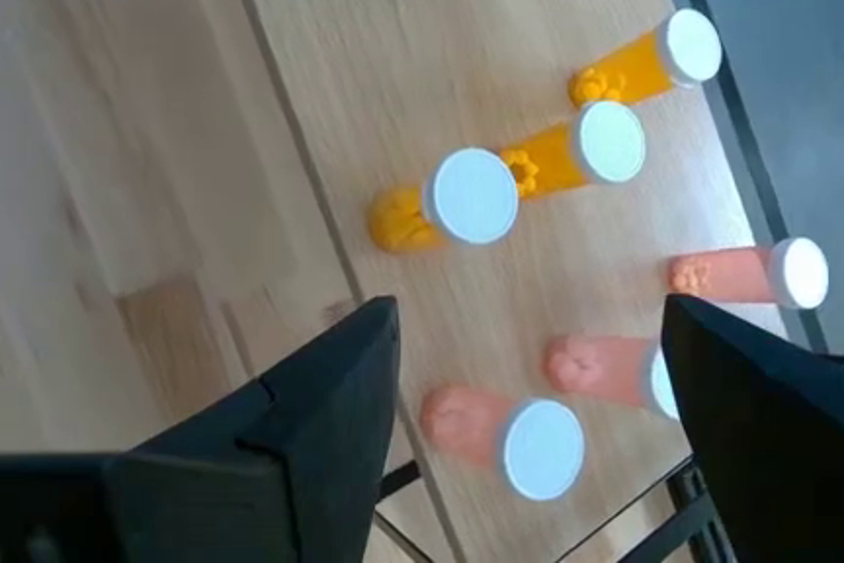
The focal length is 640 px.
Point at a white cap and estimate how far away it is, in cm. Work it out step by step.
Position in the image: (544, 442)
Opposite edges: (542, 399), (542, 499)
Size in pixels = 499 − 399 = 100 px
Real size ≈ 2.6 cm
Depth = focal length × real size / size in pixels = 640 × 2.6 / 100 = 16.6 cm
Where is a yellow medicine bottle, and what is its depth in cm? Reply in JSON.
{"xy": [671, 57], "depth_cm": 23.1}
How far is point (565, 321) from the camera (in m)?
0.257
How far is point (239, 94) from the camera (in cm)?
34.7
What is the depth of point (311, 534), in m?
0.065
